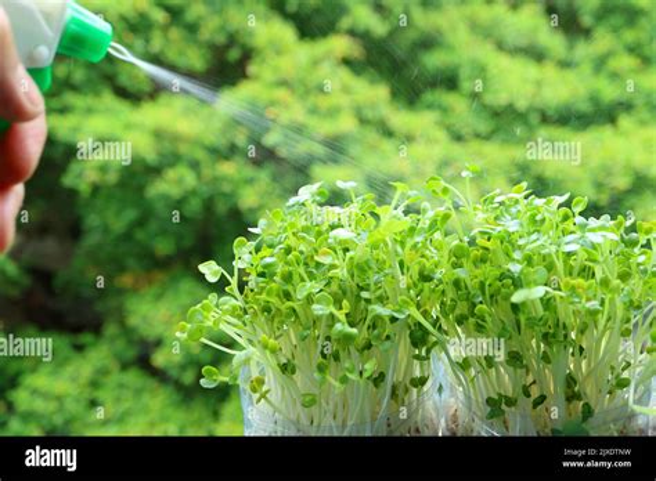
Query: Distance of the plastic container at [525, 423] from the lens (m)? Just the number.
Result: 0.618
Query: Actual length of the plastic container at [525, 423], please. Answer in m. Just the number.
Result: 0.090
